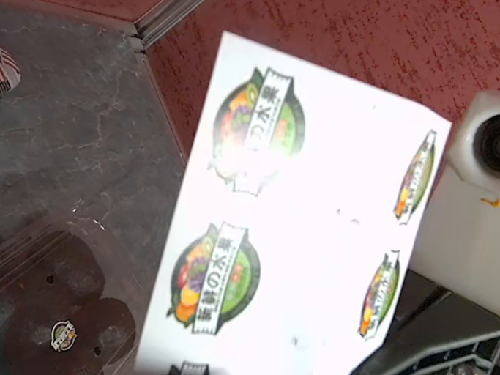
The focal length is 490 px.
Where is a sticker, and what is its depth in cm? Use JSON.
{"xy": [217, 265], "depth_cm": 9.9}
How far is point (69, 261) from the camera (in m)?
0.48
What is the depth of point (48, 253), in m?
0.45
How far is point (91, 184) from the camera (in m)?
0.62
